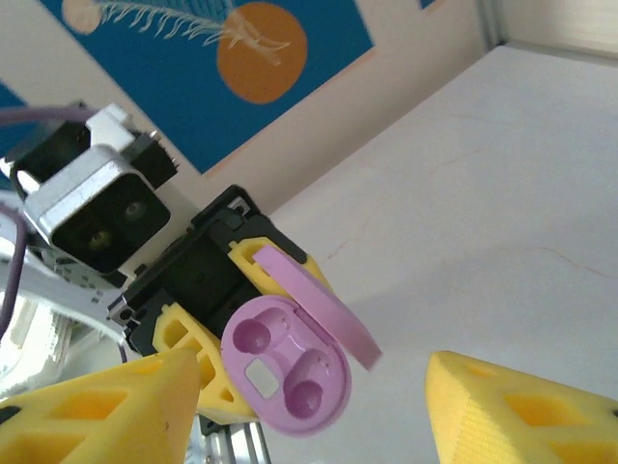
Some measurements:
- I need to center on the pink charging case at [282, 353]. Shift left or right?
= left
- Determine the axial distance between the fingertips and the pink charging case. Use centimeters. Leave out the unit.
= 4.1
